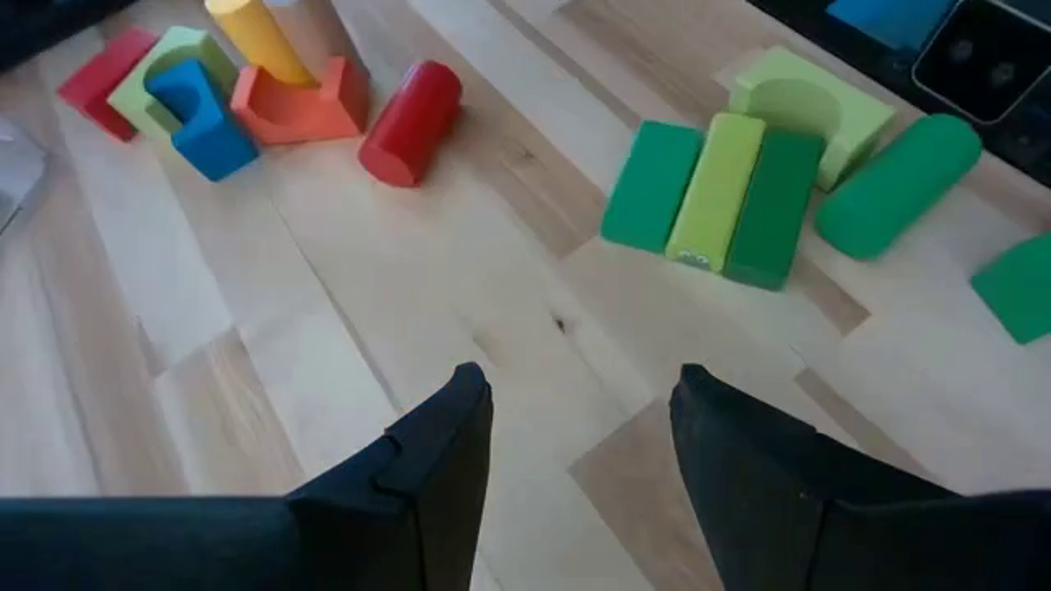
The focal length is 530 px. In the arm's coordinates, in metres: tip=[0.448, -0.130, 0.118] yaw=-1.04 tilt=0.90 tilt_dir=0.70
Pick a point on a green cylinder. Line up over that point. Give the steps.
Green cylinder: at (871, 210)
Where the gripper would land: (616, 492)
Gap right in the image ~ 0.106 m
Gap up in the image ~ 0.093 m
Image right, in the arm's axes = (cos(yaw), sin(yaw)) = (cos(-1.04), sin(-1.04)) = (0.506, -0.862)
Image up, in the arm's axes = (-sin(yaw), cos(yaw)) = (0.862, 0.506)
Move = gap right * image right + gap up * image up = 0.106 * (0.506, -0.862) + 0.093 * (0.862, 0.506) = (0.134, -0.044) m
Goal = tip + move = (0.448, -0.130) + (0.134, -0.044) = (0.582, -0.174) m
Distance to move = sqrt(0.134**2 + (-0.044)**2) = 0.141 m
Lined up before the move (within 0.02 m)? 0.141 >= 0.02, so no
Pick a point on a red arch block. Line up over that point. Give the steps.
Red arch block: at (286, 114)
Where the gripper would land: (616, 492)
Gap right in the image ~ -0.157 m
Gap up in the image ~ 0.192 m
Image right, in the arm's axes = (cos(yaw), sin(yaw)) = (cos(-1.04), sin(-1.04)) = (0.506, -0.862)
Image up, in the arm's axes = (-sin(yaw), cos(yaw)) = (0.862, 0.506)
Move = gap right * image right + gap up * image up = -0.157 * (0.506, -0.862) + 0.192 * (0.862, 0.506) = (0.086, 0.232) m
Goal = tip + move = (0.448, -0.130) + (0.086, 0.232) = (0.534, 0.102) m
Distance to move = sqrt(0.086**2 + 0.232**2) = 0.247 m
Lined up before the move (within 0.02 m)? 0.247 >= 0.02, so no
